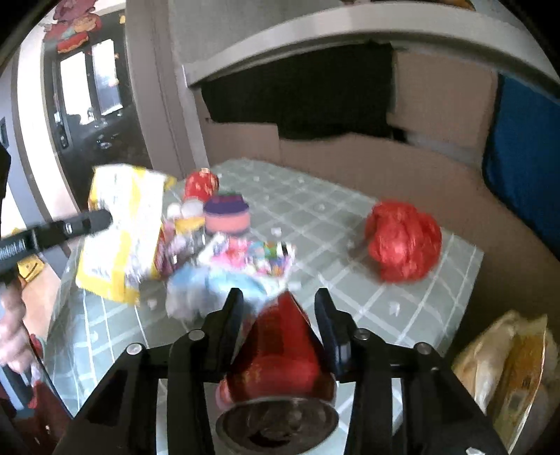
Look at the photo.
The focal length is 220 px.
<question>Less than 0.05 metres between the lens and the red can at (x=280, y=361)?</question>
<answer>no</answer>
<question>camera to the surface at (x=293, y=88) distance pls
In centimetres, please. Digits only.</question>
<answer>35.6</answer>
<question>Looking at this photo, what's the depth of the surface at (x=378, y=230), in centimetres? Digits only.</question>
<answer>21.5</answer>
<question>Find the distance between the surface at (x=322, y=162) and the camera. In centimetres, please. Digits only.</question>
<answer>42.4</answer>
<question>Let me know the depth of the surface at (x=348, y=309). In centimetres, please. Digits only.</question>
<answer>19.9</answer>
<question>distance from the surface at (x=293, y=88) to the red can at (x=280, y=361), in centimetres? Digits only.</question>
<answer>44.8</answer>
